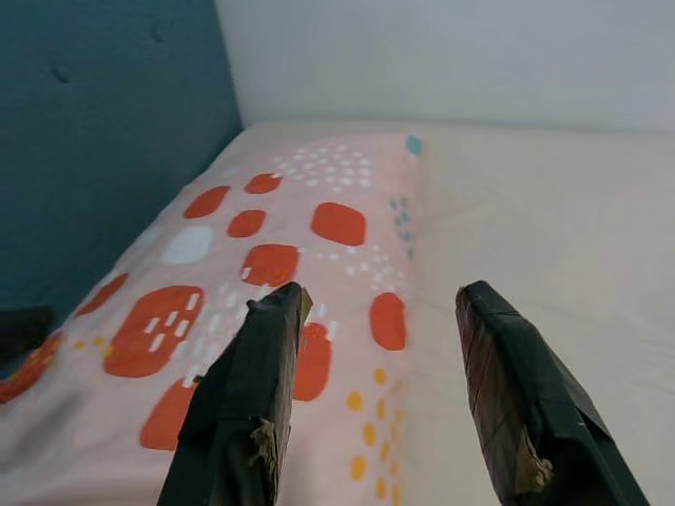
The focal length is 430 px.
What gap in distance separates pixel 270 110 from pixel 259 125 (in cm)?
4.9

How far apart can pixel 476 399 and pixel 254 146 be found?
82.2cm

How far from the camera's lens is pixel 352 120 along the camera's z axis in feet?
3.004

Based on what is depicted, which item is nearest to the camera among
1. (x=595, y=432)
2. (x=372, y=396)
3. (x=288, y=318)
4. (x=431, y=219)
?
(x=595, y=432)

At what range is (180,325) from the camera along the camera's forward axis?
343 millimetres

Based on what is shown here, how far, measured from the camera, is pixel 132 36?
0.621 meters

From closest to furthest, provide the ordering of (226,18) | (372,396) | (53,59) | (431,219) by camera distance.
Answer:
(372,396) → (53,59) → (431,219) → (226,18)

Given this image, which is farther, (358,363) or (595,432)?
(358,363)

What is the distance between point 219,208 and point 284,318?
39.8 cm

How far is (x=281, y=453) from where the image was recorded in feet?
0.246

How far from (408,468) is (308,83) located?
753mm

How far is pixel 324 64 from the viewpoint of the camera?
86.5 cm

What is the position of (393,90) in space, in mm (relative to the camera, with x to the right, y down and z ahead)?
(115, -321, 870)

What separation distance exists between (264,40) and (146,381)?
753 millimetres

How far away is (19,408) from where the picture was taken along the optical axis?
11.95 inches

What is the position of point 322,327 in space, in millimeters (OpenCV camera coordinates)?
(-12, 63, 345)

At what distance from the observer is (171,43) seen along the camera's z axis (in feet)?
2.330

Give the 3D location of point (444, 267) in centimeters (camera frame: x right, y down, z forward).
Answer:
(14.3, 2.4, 57.3)

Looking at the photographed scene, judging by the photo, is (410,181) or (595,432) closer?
(595,432)

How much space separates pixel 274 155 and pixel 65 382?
341 millimetres

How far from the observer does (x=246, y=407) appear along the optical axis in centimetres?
6.6

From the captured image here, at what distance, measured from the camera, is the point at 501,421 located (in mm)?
77

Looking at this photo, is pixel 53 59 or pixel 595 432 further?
pixel 53 59
